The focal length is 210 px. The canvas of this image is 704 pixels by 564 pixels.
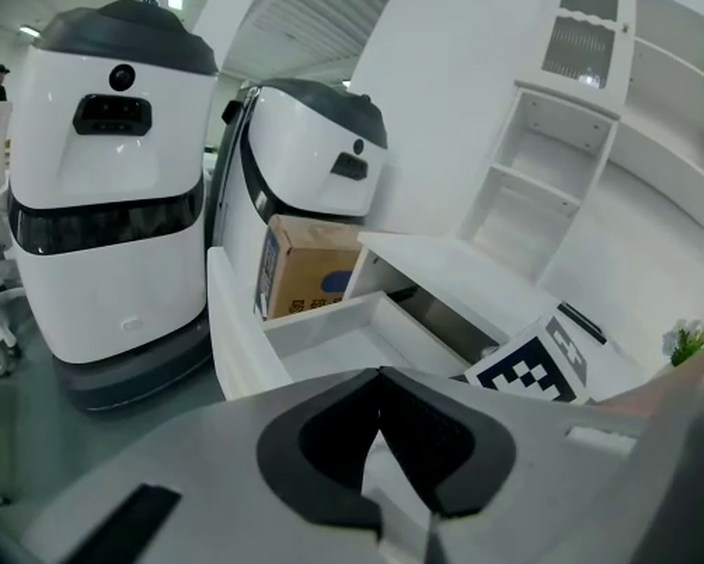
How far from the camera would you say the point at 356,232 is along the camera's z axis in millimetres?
594

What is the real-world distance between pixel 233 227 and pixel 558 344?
0.852 meters

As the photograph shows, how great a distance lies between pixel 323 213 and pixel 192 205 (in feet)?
1.334

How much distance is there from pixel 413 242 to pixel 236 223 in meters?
0.608

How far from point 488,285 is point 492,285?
20mm

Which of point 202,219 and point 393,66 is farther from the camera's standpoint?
point 393,66

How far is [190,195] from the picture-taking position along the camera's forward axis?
1.566 ft

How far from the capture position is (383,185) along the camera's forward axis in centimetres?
100.0

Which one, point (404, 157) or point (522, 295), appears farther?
point (404, 157)

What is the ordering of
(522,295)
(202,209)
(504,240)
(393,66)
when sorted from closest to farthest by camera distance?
(522,295) → (202,209) → (504,240) → (393,66)

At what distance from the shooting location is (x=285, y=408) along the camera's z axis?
0.071m

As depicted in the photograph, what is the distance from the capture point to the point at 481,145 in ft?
2.053

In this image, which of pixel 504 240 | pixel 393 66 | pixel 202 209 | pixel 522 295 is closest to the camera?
pixel 522 295

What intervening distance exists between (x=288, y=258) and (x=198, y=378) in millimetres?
615

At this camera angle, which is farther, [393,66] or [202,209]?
[393,66]

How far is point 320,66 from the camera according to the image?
2866 mm

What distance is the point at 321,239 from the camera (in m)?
0.468

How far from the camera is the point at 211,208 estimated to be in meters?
0.814

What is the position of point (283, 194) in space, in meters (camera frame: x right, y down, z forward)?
(-0.211, -0.261, 0.602)

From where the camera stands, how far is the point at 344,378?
0.326 ft

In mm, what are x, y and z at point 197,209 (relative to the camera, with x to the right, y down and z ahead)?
(-451, -195, 528)

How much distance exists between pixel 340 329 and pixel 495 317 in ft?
0.844

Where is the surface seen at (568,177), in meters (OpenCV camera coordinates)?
(0.718, -0.337, 0.437)
